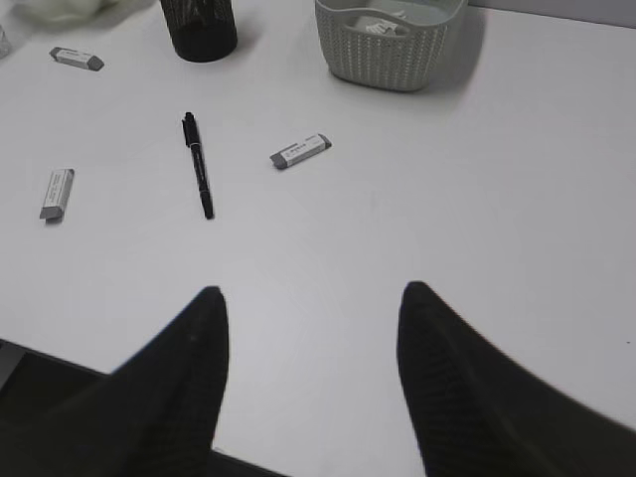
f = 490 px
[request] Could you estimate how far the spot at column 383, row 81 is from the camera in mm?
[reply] About 524 millimetres.
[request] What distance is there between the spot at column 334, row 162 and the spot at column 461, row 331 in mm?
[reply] ~388 millimetres
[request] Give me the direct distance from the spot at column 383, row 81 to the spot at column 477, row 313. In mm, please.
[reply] The distance is about 271 millimetres.
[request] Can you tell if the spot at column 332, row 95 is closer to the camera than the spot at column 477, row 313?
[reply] No
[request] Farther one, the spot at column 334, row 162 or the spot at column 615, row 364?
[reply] Probably the spot at column 334, row 162.
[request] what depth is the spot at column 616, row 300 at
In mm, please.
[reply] Depth: 377 millimetres.
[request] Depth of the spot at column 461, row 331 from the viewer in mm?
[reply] It's about 94 millimetres away.
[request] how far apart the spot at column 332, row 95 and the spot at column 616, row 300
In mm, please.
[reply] roughly 330 millimetres
